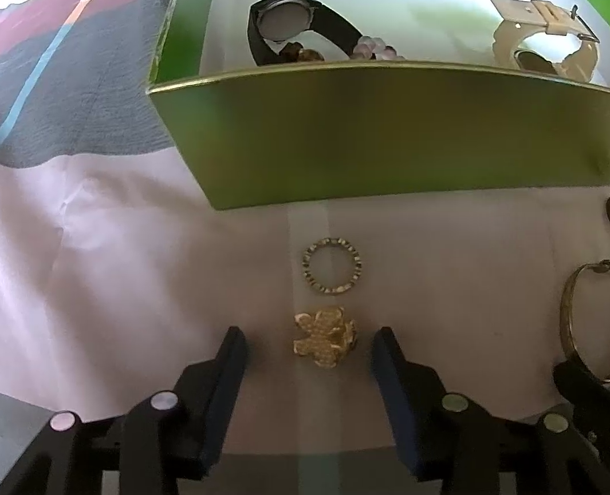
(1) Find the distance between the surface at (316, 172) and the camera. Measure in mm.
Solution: About 120mm from the camera.
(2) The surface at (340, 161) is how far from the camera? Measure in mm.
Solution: I'd estimate 114mm.
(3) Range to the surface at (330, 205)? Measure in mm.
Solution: About 140mm.
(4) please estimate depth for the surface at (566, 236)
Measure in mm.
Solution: Roughly 134mm from the viewpoint.
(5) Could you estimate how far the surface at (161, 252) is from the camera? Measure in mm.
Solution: Depth: 135mm.
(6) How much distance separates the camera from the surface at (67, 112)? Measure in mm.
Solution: About 166mm.
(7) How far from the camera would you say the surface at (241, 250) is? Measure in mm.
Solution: Depth: 135mm.
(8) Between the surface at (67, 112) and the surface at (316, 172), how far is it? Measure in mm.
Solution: Looks like 164mm.
